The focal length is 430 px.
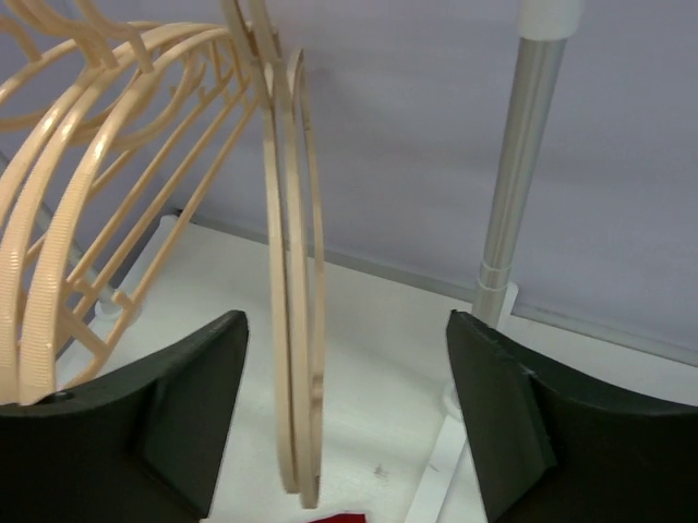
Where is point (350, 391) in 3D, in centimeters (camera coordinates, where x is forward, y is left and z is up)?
(54.6, -0.7, -16.8)

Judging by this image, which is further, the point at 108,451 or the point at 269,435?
the point at 269,435

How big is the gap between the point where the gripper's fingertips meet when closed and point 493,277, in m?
0.199

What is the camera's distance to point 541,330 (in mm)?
578

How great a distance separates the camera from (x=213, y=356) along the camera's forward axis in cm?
11.5

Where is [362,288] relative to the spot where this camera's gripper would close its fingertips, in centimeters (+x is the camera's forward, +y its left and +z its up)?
(49.7, -2.6, -2.2)

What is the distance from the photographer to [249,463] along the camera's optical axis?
0.500 m

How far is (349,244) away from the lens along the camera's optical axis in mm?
686

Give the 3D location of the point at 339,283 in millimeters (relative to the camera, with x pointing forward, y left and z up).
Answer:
(656, 8, -36)

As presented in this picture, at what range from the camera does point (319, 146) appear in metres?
0.556

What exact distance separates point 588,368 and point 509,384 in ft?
1.751

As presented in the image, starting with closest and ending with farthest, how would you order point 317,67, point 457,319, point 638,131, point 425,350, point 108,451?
point 108,451 → point 457,319 → point 638,131 → point 317,67 → point 425,350

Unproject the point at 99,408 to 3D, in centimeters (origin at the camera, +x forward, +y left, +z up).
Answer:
(6.6, 3.8, -2.3)

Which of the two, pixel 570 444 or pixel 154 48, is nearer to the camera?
pixel 570 444

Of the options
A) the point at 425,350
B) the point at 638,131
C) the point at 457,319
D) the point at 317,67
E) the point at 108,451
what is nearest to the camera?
the point at 108,451

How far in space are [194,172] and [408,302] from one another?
0.399 metres

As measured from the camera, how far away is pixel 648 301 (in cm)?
52.5

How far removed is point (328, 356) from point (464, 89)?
365 mm

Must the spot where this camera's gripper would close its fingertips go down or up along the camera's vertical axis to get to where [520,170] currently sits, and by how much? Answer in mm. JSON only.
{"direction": "up", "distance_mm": 71}

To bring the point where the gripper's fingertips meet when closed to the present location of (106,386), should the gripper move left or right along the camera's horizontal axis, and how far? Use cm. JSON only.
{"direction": "left", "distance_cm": 4.6}

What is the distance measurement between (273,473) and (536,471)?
1.560ft

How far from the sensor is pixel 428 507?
1.444 ft

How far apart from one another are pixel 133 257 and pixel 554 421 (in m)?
0.749

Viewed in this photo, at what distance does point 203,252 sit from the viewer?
72.0 centimetres

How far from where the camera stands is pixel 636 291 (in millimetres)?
522

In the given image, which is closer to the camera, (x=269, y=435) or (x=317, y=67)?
(x=317, y=67)

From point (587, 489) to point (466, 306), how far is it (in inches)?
22.30
